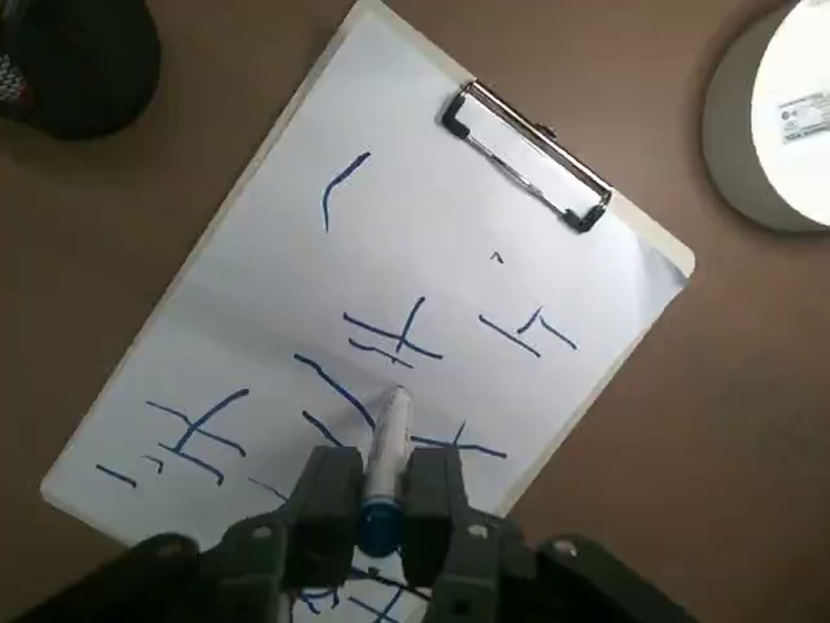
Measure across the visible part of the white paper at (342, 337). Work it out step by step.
Actual size ~ 22.2 cm
Edge pixels: (199, 242), (541, 470)
Apparent size = sqrt((541 - 199)**2 + (470 - 242)**2) = 411 px
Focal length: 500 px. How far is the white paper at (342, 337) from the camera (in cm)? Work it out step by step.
Distance from the camera = focal length * actual size / apparent size = 500 * 22.2 / 411 = 27.0 cm
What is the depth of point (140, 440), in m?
0.265
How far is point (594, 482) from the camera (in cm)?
29.1
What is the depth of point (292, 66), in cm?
24.3
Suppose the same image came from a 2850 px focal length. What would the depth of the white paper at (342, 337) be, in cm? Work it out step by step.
Distance from the camera = focal length * actual size / apparent size = 2850 * 22.2 / 411 = 153.9 cm
